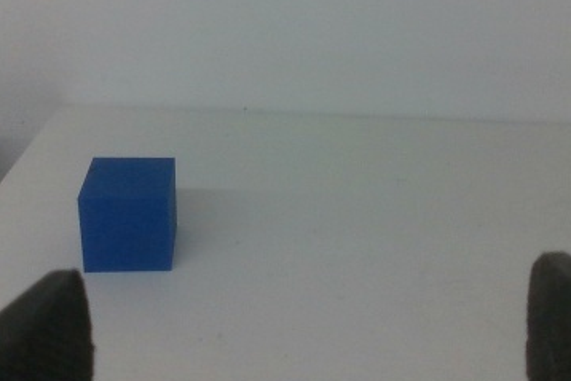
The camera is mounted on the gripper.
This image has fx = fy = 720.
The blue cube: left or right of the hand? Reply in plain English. Left, judging by the image.
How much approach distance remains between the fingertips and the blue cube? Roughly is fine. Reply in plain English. Still 0.28 metres.
